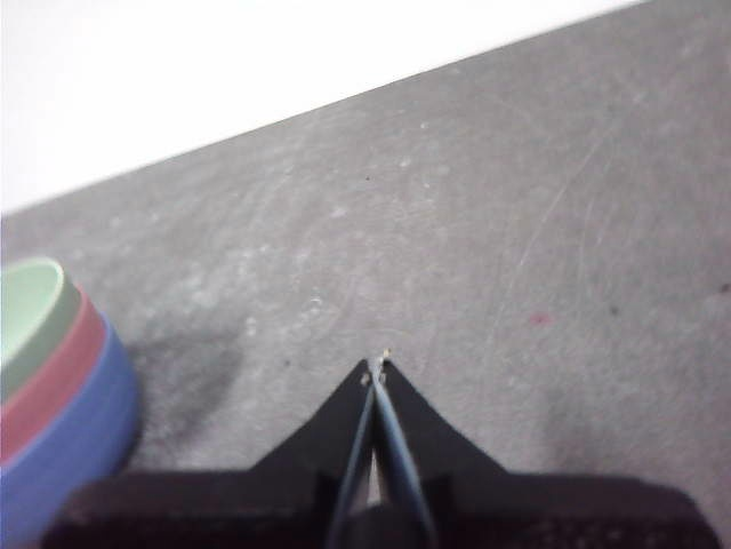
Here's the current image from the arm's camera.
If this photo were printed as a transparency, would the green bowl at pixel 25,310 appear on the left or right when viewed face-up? Left.
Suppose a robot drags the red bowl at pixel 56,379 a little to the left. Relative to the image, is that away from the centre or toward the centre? Away from the centre.
